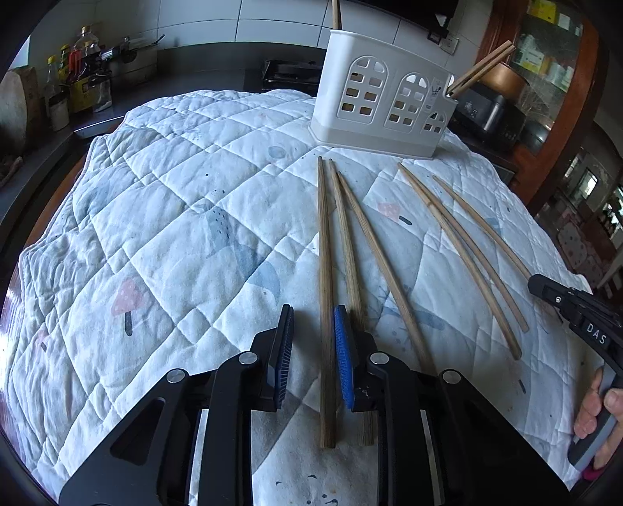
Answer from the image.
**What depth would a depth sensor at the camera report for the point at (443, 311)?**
148 millimeters.

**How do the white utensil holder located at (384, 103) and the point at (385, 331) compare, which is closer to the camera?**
The point at (385, 331).

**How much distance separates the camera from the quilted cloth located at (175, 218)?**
156 millimeters.

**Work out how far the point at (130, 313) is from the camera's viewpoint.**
105 millimeters.

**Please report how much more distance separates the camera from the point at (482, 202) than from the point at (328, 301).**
146 millimeters.

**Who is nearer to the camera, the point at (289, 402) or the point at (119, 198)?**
The point at (289, 402).

